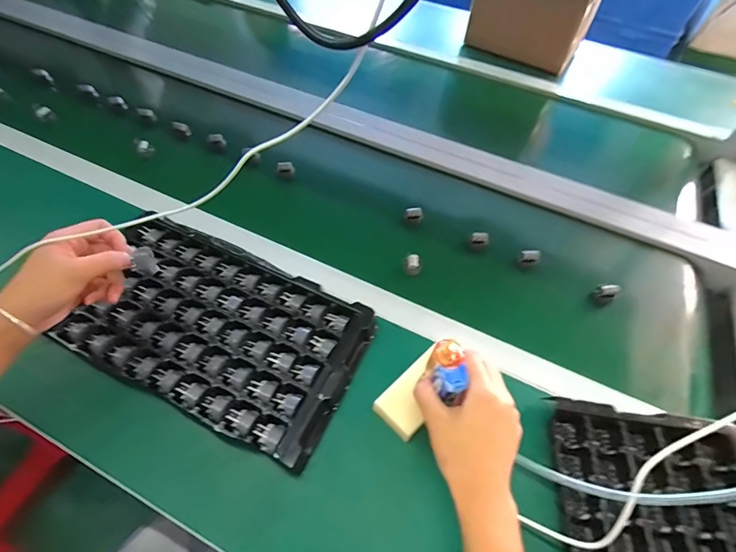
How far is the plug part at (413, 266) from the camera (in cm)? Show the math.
Opposite edges: (412, 253), (412, 276)
Actual size ~ 3.3 cm
Apparent size = 276 - 253 = 23 px
Focal length ~ 400 px
Depth = focal length * actual size / apparent size = 400 * 3.3 / 23 = 57.4 cm
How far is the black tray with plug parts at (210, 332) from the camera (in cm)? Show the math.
Opposite edges: (49, 330), (307, 464)
Actual size ~ 35.0 cm
Apparent size = sqrt((307 - 49)**2 + (464 - 330)**2) = 291 px
Depth = focal length * actual size / apparent size = 400 * 35.0 / 291 = 48.1 cm
